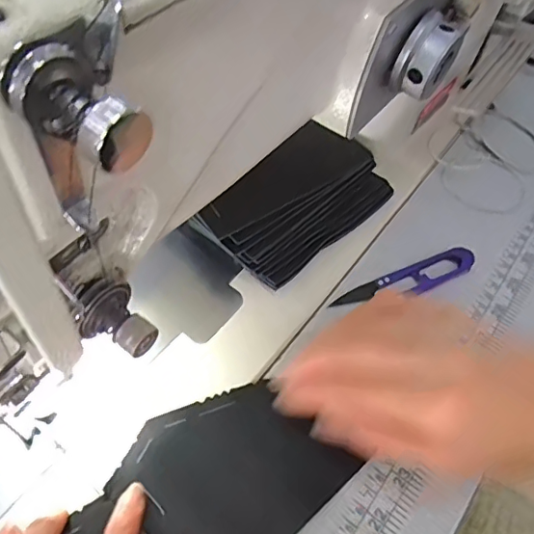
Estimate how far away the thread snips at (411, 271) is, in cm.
35.3
